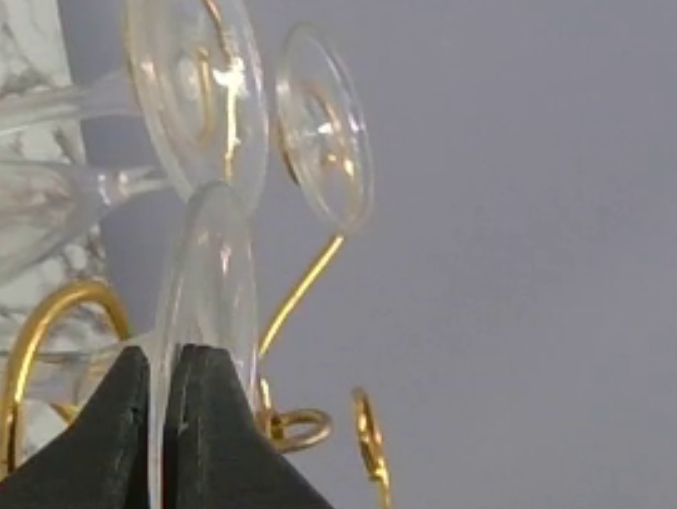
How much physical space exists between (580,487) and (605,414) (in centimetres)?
6.1

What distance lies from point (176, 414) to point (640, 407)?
2.317ft

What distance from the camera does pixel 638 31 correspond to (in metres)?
0.747

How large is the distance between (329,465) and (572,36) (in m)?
0.398

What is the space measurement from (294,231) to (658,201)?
0.285m

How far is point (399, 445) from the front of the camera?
0.827 m

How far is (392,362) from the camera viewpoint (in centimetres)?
82.4

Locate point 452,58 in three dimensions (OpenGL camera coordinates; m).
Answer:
(0.088, 0.154, -0.791)

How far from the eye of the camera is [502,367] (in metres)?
0.797

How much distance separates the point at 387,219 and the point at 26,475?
73.1cm

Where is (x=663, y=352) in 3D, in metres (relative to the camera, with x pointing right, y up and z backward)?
(0.237, -0.072, -0.760)

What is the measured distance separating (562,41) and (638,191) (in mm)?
126

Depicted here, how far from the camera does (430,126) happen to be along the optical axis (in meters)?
0.801

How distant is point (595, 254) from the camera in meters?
0.768

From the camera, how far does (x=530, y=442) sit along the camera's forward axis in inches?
31.27

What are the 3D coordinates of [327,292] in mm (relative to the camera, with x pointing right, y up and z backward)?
(-12, -32, -837)

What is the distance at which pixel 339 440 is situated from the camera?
33.19 inches

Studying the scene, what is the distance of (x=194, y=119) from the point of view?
0.735ft
